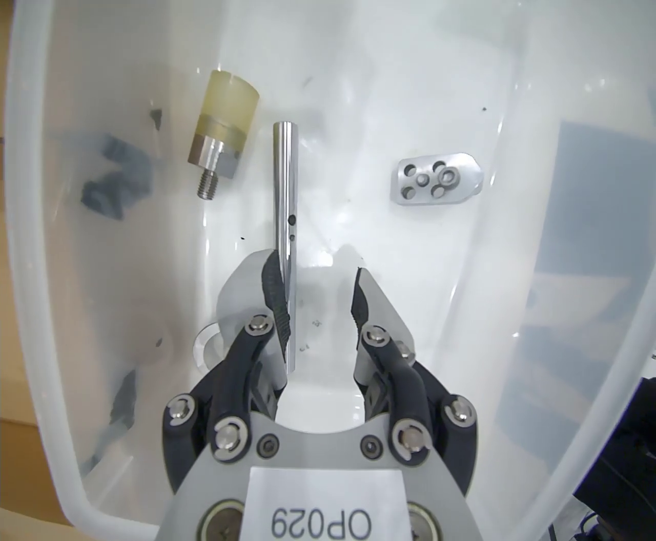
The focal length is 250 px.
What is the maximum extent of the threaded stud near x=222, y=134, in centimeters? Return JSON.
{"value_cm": 6}

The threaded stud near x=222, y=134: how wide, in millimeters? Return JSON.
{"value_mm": 23}

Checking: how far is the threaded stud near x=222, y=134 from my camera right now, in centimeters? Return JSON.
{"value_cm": 12}

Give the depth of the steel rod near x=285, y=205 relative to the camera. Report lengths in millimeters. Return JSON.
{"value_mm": 134}

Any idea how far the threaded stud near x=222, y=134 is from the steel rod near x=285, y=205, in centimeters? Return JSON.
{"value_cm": 4}

